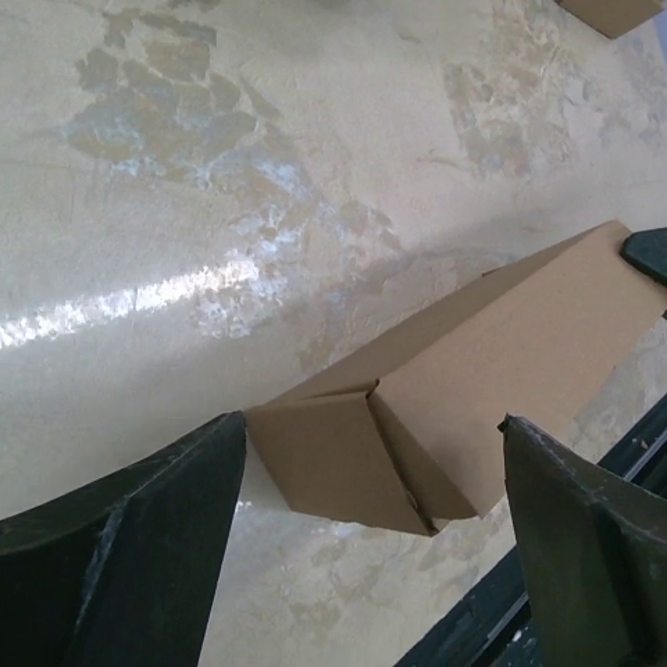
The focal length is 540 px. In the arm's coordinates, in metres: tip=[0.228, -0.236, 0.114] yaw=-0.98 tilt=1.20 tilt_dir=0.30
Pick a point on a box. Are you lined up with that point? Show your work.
Box: at (385, 441)
Where the gripper would land if lowered straight down: (234, 445)
Offset right in the picture ≈ 0.012 m
Offset up in the picture ≈ -0.002 m
Picture right, in the arm's axes = (cos(yaw), sin(yaw)) = (cos(-0.98), sin(-0.98)) = (0.557, -0.830)
Picture up, in the arm's axes = (-sin(yaw), cos(yaw)) = (0.830, 0.557)
Move = offset right · picture right + offset up · picture up = 0.012 · (0.557, -0.830) + (-0.002) · (0.830, 0.557) = (0.005, -0.011) m
Goal = tip + move = (0.228, -0.236) + (0.005, -0.011) = (0.233, -0.247) m
Length of the move = √(0.005² + (-0.011)²) = 0.012 m
Lined up (within 0.02 m)? 0.012 < 0.02, so yes
